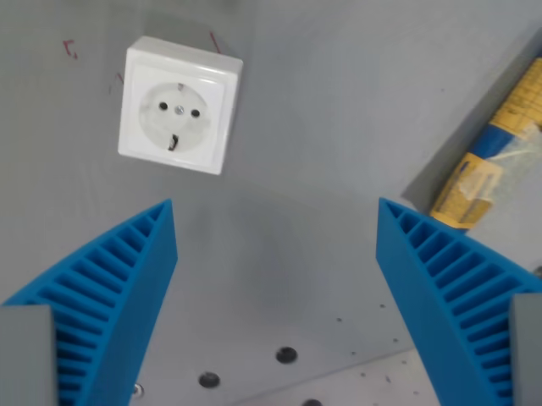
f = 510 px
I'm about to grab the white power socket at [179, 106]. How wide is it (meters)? 0.061 metres.
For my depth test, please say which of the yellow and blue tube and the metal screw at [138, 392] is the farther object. The metal screw.
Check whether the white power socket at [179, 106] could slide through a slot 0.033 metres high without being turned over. No.
